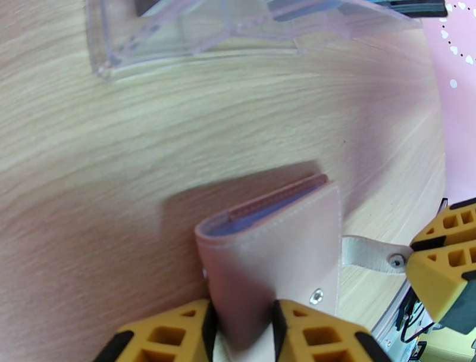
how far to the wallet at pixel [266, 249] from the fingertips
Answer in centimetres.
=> 2.9
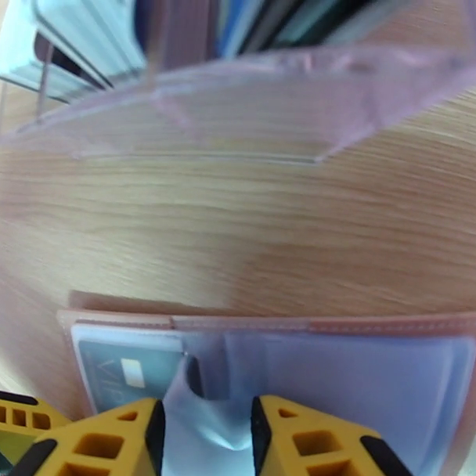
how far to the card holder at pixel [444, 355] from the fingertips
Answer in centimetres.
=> 6.9
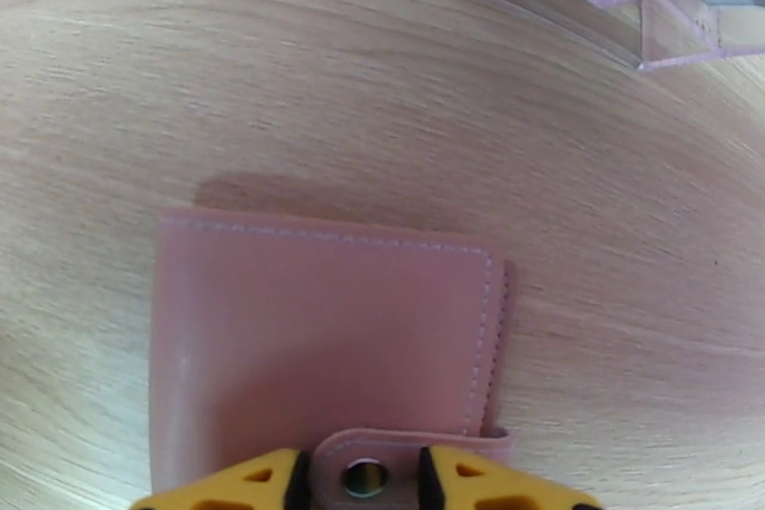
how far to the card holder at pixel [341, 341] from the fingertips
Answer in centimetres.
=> 2.8
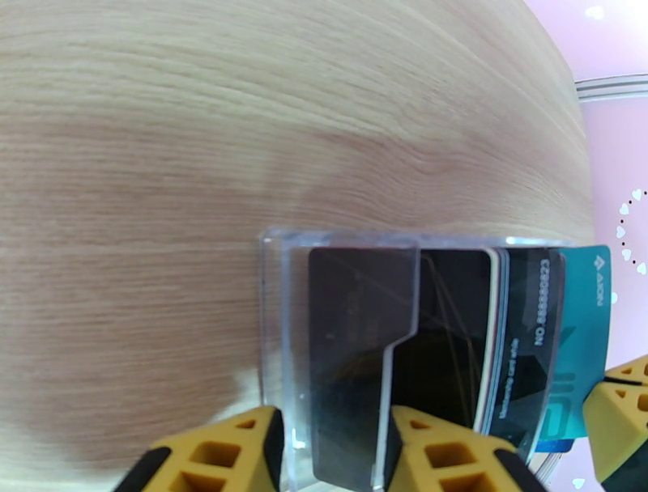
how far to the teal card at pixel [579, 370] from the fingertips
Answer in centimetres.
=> 10.1
